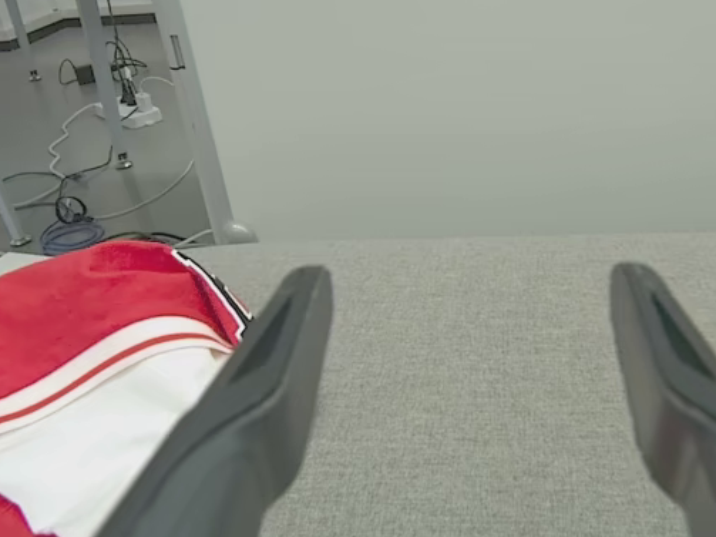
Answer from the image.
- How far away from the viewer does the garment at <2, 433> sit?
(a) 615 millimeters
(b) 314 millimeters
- (b) 314 millimeters
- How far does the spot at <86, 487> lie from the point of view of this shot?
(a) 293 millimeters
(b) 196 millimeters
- (a) 293 millimeters
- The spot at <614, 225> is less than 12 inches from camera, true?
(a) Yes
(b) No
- (b) No
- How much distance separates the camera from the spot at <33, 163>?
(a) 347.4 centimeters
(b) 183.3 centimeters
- (b) 183.3 centimeters
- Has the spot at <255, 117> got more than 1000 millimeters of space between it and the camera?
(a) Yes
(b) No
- (b) No
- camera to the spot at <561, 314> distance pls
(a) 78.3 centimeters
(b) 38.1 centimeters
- (b) 38.1 centimeters
